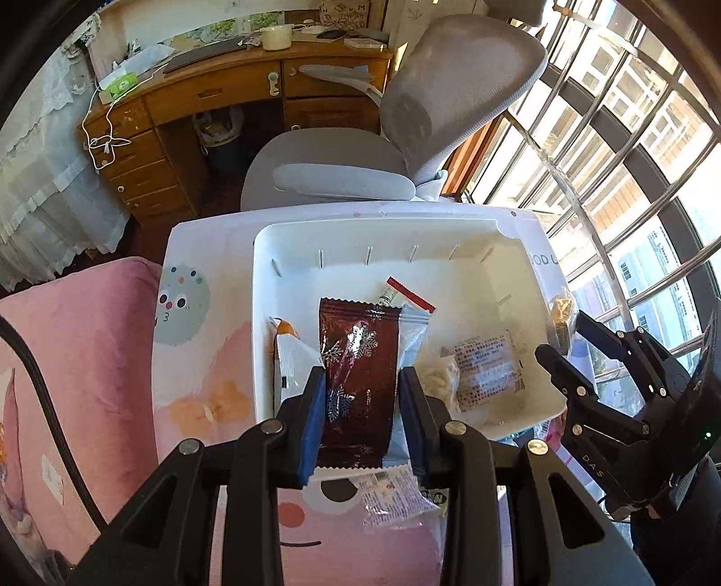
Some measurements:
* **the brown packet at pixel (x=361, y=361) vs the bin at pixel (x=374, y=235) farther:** bin
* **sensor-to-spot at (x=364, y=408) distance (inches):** 4
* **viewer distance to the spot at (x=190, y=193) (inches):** 41
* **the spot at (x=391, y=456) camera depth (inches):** 5
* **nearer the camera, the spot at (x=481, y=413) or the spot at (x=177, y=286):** spot at (x=481, y=413)
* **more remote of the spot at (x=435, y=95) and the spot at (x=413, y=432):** spot at (x=435, y=95)
